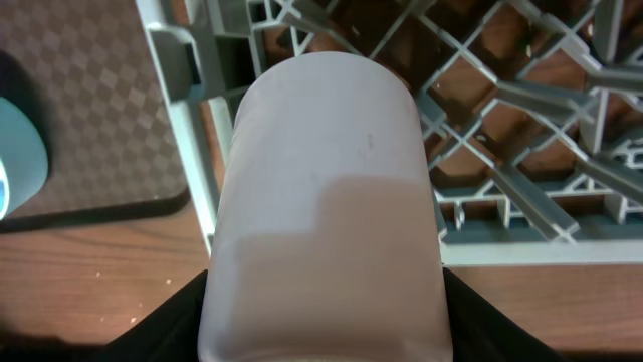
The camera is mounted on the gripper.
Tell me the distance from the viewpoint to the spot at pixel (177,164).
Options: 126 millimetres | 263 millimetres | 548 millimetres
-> 263 millimetres
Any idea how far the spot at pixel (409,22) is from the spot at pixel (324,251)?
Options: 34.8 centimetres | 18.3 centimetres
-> 18.3 centimetres
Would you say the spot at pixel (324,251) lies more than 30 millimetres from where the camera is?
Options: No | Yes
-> Yes
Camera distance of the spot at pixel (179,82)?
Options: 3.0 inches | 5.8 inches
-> 5.8 inches
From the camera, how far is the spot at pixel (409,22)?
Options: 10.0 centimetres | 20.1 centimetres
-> 20.1 centimetres
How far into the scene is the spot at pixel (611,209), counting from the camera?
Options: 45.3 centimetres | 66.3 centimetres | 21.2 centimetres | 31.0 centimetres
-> 21.2 centimetres
